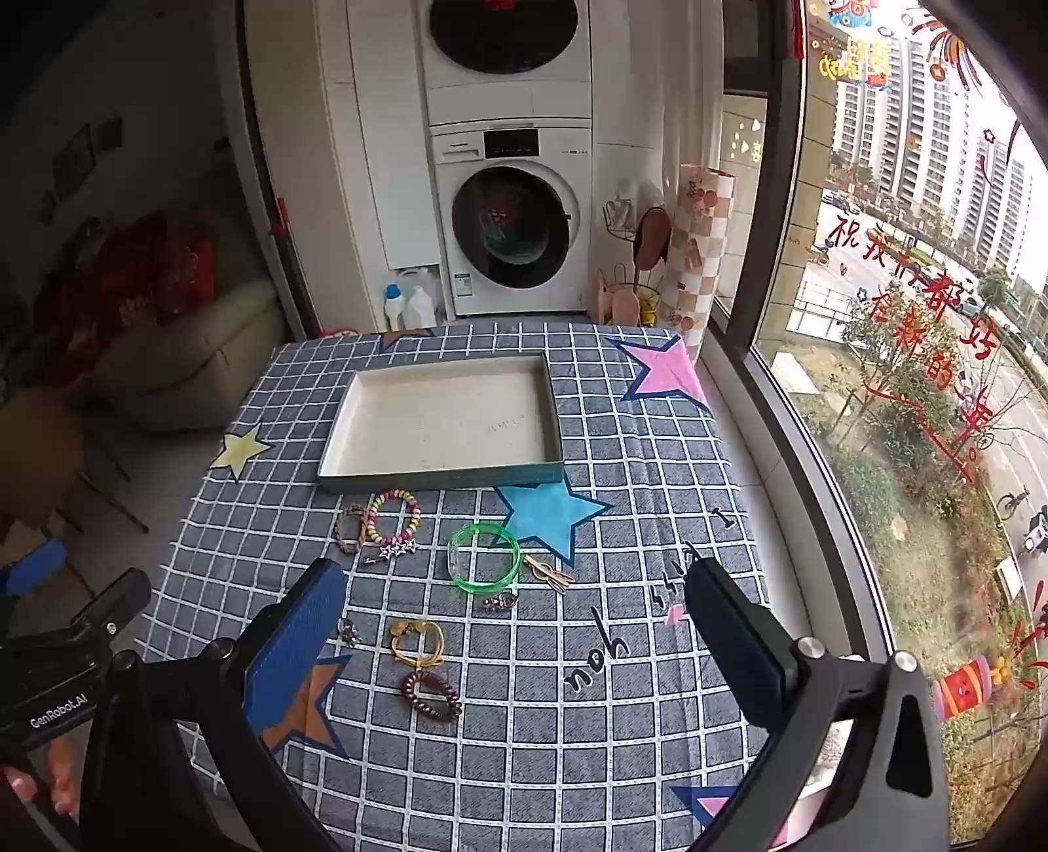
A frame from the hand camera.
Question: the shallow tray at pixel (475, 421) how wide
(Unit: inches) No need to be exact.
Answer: 12 in

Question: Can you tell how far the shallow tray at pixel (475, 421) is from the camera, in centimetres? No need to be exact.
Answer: 53 cm

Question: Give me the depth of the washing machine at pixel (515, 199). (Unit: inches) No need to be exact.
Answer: 48 in

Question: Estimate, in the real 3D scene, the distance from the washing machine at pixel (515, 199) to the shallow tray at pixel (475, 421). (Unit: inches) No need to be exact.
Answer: 43 in

